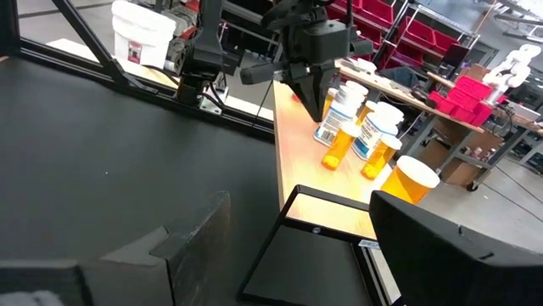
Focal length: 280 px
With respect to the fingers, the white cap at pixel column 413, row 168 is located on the right.
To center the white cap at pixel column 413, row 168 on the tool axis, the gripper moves 14.0 cm to the right and 6.2 cm down.
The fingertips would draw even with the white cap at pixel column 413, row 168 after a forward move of 17.4 cm.
